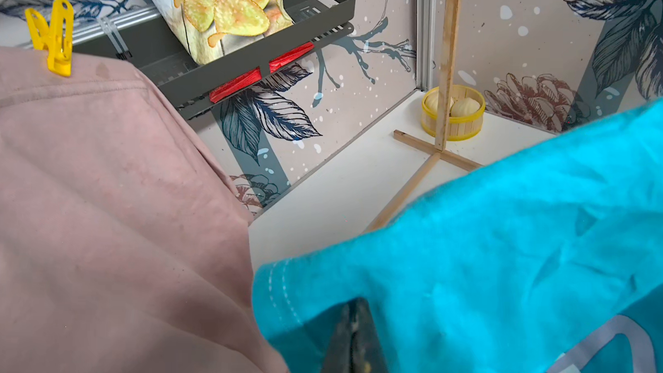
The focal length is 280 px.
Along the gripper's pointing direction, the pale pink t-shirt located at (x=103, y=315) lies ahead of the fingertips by 2.1 in.
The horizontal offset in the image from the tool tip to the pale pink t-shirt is 6.1 in to the left.
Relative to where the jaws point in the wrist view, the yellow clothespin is 2.7 in up.
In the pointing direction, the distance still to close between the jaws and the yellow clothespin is 6.0 in.
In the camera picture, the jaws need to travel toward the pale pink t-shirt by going down.
